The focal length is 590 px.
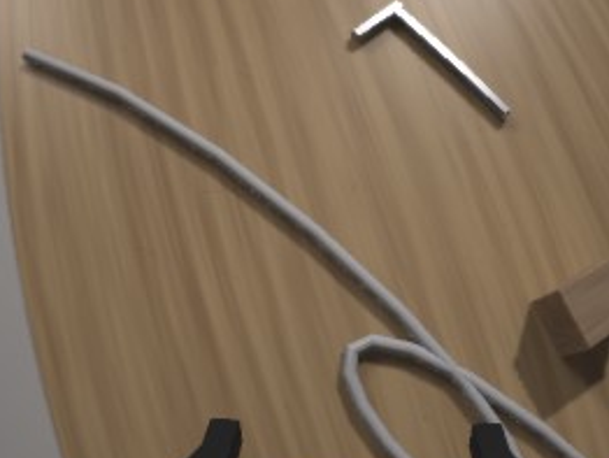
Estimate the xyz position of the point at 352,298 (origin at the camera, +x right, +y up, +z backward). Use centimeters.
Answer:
(1.7, -2.6, -21.6)

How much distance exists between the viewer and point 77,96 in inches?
9.23

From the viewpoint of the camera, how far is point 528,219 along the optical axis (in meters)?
0.231

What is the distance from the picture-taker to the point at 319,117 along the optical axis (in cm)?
23.8

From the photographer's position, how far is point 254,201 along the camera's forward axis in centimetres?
22.5

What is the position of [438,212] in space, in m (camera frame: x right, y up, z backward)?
(0.052, 0.007, -0.229)

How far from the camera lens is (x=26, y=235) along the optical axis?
0.215m

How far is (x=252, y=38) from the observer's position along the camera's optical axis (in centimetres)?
24.8

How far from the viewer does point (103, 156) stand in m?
0.227

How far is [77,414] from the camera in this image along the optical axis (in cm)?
19.7
